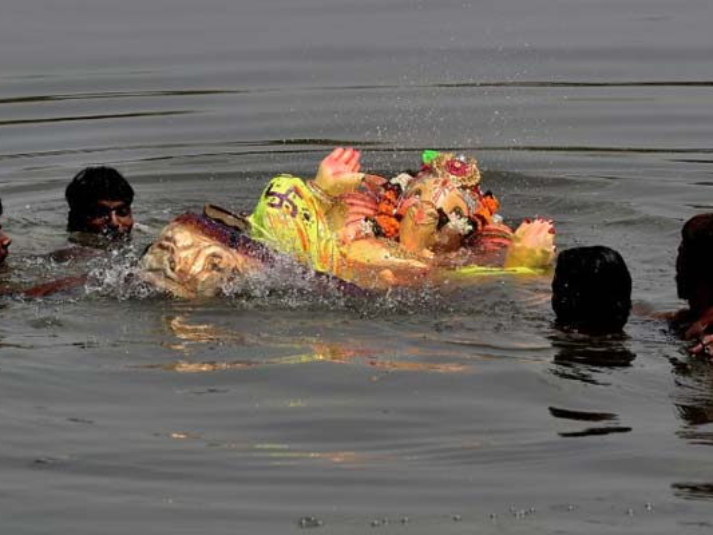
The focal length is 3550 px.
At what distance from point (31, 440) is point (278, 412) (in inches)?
43.7

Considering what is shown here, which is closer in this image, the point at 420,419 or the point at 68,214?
the point at 420,419

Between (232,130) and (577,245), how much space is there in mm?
6479

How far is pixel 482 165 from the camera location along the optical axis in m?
24.4

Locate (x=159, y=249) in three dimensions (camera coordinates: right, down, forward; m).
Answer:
(-0.94, -0.09, 17.04)

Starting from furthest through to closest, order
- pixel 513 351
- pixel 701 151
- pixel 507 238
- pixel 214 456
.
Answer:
pixel 701 151
pixel 507 238
pixel 513 351
pixel 214 456

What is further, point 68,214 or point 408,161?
point 408,161

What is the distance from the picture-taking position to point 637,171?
23384mm

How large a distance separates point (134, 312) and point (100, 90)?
11.1m

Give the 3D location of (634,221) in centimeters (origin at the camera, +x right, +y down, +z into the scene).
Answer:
(165, -27, 2105)

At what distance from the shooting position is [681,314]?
16.5 meters

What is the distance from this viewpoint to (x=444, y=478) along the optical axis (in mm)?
12791

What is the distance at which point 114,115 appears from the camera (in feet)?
89.0

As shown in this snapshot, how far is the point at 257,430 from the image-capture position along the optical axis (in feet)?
45.5

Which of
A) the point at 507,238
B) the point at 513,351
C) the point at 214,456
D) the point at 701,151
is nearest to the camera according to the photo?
the point at 214,456

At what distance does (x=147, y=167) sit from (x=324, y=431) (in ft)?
35.7

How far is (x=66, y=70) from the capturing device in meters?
29.1

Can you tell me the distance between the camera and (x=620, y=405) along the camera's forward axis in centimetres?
1445

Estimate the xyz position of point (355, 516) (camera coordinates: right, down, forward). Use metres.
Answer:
(0.00, 0.85, 12.09)

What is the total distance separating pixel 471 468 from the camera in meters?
13.0

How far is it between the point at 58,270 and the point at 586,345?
420 cm

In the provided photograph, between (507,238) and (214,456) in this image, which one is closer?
(214,456)

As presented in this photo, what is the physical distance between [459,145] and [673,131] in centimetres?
153
